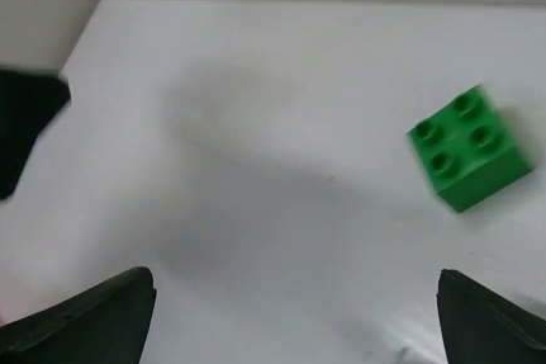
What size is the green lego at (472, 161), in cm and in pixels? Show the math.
Physical span ≈ 3.5 cm
Edge pixels: (440, 110), (492, 193)
Span in pixels = sqrt((492 - 440)^2 + (193 - 110)^2) = 98 px
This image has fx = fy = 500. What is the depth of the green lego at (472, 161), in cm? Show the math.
Distance = focal length * physical span / span in pixels = 500 * 3.5 / 98 = 17.9 cm
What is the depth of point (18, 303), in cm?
41.8
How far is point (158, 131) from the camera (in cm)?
36.6
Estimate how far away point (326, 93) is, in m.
0.26
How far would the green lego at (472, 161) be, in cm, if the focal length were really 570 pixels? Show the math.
Distance = focal length * physical span / span in pixels = 570 * 3.5 / 98 = 20.4 cm
